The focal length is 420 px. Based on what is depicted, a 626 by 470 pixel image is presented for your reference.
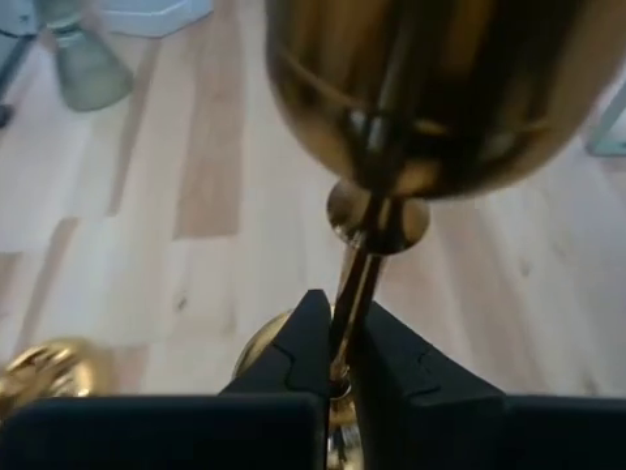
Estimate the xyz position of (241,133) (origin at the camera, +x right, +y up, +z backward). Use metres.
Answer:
(-0.059, 0.084, -0.354)

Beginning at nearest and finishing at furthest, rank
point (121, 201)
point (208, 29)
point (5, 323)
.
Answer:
point (5, 323)
point (121, 201)
point (208, 29)

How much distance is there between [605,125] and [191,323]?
31.7 cm

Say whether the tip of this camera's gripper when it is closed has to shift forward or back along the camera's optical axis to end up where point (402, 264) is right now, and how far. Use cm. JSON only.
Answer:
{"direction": "forward", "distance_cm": 16.6}

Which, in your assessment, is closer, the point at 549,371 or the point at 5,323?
the point at 549,371

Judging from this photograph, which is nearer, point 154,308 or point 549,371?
point 549,371

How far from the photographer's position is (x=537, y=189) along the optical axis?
309 millimetres

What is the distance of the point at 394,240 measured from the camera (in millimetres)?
73

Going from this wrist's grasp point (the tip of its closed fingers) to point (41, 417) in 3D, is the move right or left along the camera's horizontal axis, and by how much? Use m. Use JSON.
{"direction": "left", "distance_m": 0.029}

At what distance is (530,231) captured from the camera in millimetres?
288

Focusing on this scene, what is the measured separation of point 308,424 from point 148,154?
0.345 meters

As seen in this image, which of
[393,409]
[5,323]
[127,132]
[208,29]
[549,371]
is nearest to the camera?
[393,409]

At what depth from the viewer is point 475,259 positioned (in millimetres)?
276

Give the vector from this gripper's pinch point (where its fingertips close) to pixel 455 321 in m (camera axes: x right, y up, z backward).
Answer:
(0.076, -0.032, -0.142)

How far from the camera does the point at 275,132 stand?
354 millimetres

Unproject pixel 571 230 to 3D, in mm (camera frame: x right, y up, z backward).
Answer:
(171, 3, -287)

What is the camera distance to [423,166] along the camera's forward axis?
0.199 ft

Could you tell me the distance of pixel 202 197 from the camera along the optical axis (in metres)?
0.314

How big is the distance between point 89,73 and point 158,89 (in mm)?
59

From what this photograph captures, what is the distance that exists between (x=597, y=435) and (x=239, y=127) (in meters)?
0.350

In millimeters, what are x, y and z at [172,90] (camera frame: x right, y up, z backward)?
(-131, 134, -393)

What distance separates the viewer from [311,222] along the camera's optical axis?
297mm

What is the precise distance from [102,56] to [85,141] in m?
0.082

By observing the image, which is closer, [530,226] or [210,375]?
[210,375]

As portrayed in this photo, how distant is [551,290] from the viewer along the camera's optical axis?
0.859 ft

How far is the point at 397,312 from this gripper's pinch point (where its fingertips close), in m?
0.155

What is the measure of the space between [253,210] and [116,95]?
19.3 cm
